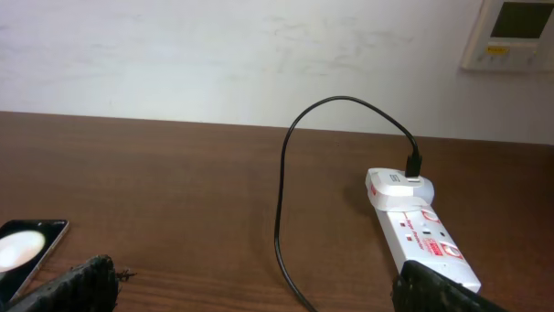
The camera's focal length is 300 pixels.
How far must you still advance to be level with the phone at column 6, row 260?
Looks like 15.5 cm.
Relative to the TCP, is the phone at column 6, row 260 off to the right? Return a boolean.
False
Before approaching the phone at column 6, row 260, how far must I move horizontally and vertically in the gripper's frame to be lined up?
Shift 25.5 cm left and 14.0 cm down.
